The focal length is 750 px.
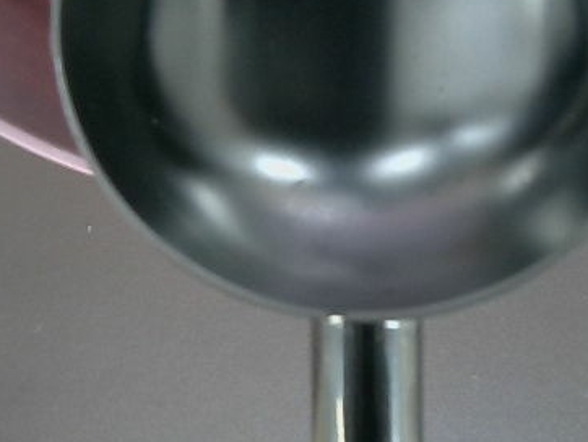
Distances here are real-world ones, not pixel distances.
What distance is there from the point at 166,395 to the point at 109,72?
0.536 feet

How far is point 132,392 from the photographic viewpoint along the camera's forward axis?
257 millimetres

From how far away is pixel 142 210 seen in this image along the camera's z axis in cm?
11.6

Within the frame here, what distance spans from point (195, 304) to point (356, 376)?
0.152m

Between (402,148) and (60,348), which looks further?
(60,348)

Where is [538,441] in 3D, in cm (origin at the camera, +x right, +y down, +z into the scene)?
(9.2, 8.3, 28.2)

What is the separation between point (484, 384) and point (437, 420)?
0.022 metres

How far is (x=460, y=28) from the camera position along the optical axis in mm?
118

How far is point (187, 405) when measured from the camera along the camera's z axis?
0.261 metres

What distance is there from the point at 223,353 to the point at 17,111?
0.425 ft

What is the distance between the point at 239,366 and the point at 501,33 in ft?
0.557

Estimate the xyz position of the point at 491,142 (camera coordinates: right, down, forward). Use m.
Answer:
(0.031, -0.012, 0.118)

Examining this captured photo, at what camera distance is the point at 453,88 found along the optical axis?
118 millimetres

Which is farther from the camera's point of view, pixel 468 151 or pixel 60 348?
pixel 60 348

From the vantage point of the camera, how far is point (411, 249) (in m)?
0.113

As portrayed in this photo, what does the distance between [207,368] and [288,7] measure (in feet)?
0.544

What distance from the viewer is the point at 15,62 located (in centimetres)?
15.9

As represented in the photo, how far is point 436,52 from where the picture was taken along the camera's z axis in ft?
0.386

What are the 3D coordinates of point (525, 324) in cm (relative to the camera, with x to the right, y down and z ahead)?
(8.3, 3.7, 26.7)

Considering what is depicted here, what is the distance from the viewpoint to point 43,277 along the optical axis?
0.795ft

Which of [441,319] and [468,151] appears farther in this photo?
[441,319]
